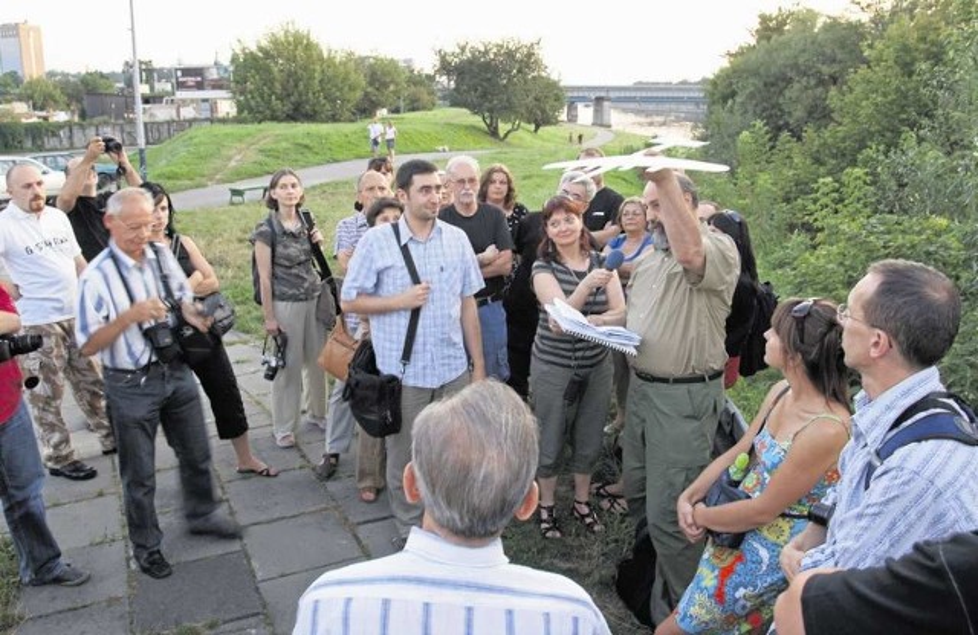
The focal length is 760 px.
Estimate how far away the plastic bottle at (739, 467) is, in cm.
273.6
